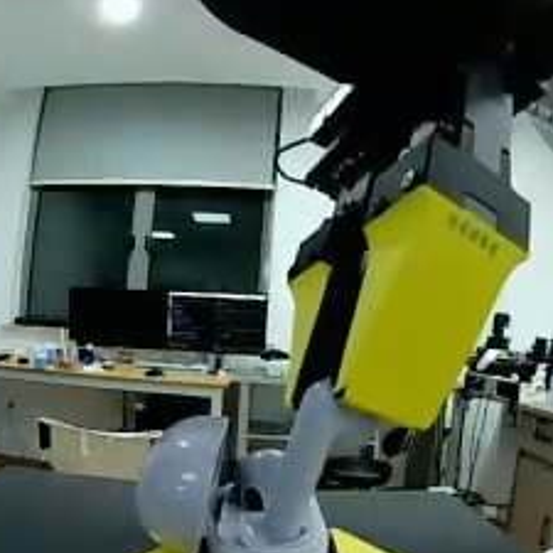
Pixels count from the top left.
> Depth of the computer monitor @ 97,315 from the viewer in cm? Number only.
275.2
